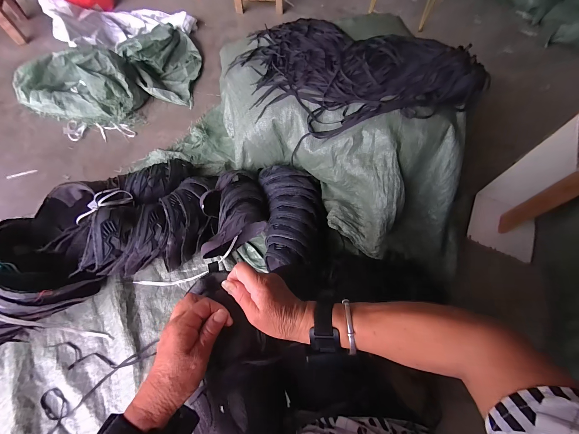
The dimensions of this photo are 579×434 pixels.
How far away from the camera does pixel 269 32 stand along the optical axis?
0.829 m

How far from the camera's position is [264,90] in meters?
0.783

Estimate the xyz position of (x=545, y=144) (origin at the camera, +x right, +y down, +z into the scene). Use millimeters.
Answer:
(719, -203, 702)

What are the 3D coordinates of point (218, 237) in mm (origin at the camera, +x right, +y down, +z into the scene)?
(-198, 57, 698)

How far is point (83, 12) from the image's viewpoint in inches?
53.65

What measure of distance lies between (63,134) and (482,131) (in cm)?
222.3

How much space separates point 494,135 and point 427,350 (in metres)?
1.730

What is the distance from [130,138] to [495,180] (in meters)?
1.453

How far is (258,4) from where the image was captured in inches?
60.42

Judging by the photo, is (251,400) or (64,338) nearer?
(251,400)

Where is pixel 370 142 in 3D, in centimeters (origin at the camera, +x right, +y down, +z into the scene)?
(21.4, -19.8, 65.9)

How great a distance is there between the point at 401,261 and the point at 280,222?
0.437 meters

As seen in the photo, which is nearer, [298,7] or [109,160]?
[109,160]

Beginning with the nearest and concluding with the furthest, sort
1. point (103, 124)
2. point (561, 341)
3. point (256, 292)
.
point (256, 292), point (561, 341), point (103, 124)

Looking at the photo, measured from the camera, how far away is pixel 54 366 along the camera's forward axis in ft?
2.289

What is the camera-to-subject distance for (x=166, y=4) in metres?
1.694

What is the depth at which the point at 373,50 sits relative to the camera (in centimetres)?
66.0

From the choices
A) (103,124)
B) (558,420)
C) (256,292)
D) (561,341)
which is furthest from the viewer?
(103,124)

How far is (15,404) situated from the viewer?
25.61 inches

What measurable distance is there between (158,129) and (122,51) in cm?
46.1

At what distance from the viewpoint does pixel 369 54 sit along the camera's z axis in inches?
25.92

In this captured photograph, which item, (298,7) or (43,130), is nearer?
(43,130)

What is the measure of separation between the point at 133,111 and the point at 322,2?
1451 millimetres
